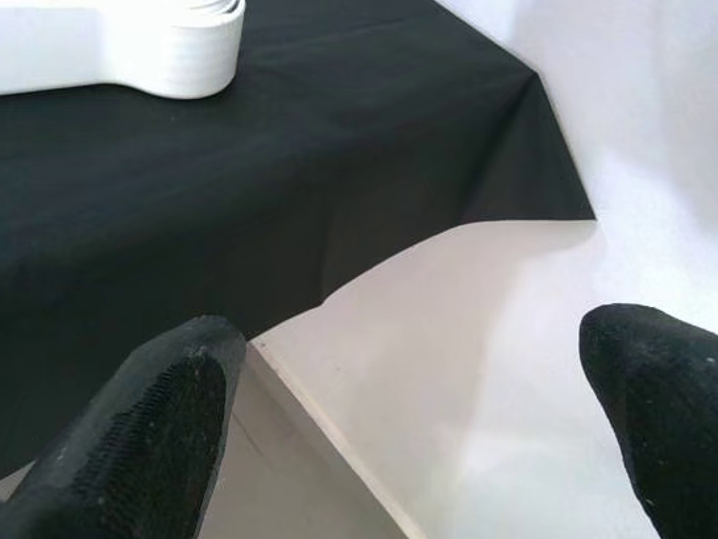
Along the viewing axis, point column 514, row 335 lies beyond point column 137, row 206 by 265 mm.
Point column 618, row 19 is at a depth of 322 mm.
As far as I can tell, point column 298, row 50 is 327 mm from the camera.
